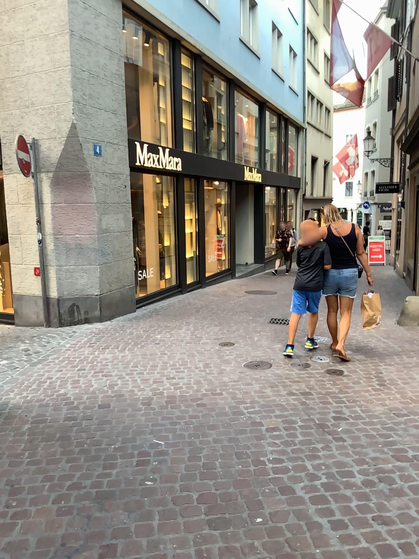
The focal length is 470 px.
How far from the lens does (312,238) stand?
15.9 ft

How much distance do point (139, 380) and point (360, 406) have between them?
1909 millimetres

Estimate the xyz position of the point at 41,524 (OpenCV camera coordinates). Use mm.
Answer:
(-774, 1161, 2154)

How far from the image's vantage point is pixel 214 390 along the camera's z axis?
12.9 feet

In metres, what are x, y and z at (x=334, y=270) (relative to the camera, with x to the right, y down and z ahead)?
(1.31, -0.03, 4.85)

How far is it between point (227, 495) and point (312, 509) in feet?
1.38

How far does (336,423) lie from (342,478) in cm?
74

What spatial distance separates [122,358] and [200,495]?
109 inches

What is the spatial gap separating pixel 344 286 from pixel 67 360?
3008 millimetres

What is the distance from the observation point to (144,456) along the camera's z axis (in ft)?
9.12

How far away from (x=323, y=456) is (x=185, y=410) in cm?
114

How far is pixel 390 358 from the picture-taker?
481 centimetres

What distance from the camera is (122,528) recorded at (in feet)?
6.93

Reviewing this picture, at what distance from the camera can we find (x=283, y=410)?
3488 millimetres

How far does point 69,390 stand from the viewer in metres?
3.96

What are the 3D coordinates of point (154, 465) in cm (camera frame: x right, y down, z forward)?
(-31, 110, 267)

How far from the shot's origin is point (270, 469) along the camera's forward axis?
2611mm

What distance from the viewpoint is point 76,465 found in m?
2.69
